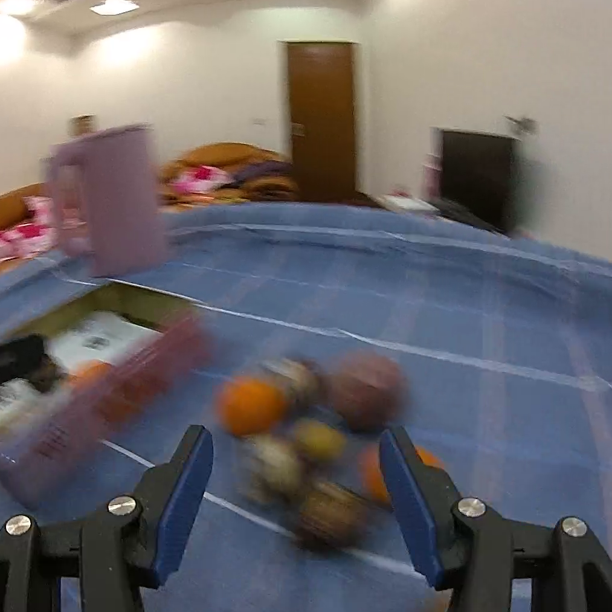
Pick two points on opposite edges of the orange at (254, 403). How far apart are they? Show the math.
Actual size ~ 4.3 cm
Endpoints: (216, 412), (285, 396)
Size in pixels = sqrt((285 - 216)**2 + (412 - 396)**2) = 71 px
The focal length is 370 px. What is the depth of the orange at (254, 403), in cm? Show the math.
Distance from the camera = focal length * actual size / size in pixels = 370 * 4.3 / 71 = 22.4 cm
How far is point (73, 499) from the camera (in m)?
0.18
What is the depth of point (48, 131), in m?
2.96
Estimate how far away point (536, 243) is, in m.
0.36
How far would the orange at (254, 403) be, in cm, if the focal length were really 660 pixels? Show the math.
Distance from the camera = focal length * actual size / size in pixels = 660 * 4.3 / 71 = 40.0 cm
